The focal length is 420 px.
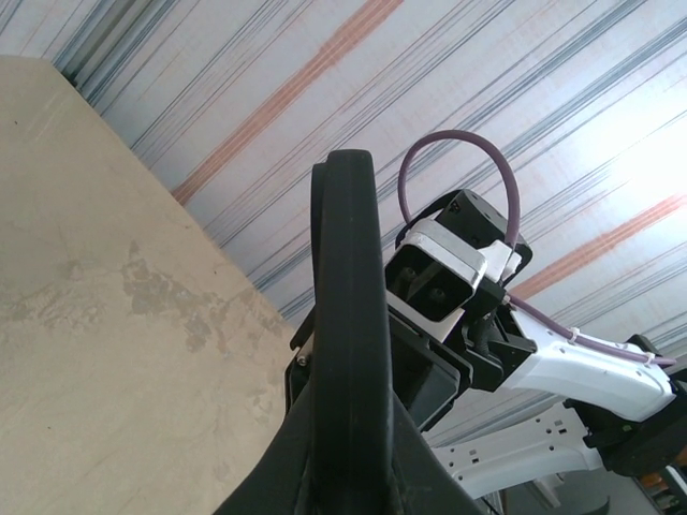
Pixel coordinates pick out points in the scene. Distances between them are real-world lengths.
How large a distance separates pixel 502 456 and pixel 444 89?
52.1 cm

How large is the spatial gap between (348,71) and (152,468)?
59.4 cm

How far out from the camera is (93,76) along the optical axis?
27.49 inches

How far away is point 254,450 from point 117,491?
0.183 meters

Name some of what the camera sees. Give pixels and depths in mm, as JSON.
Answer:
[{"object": "case", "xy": [344, 269], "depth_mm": 67}]

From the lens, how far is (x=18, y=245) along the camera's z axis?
0.432 metres

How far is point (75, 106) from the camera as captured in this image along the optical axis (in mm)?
632

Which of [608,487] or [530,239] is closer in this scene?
[530,239]

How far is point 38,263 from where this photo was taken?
438mm

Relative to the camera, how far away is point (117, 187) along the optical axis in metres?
0.606

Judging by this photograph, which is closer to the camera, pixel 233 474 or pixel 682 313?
pixel 233 474

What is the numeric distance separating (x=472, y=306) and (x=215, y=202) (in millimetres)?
635

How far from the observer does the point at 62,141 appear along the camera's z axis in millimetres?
569

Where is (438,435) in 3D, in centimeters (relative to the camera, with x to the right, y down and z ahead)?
(21.2, 38.4, 88.7)

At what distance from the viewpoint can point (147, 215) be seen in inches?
24.48

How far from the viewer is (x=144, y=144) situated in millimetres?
743

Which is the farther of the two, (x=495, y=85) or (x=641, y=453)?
(x=495, y=85)

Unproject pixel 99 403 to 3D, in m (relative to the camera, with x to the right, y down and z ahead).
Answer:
(-0.233, 0.145, 0.403)
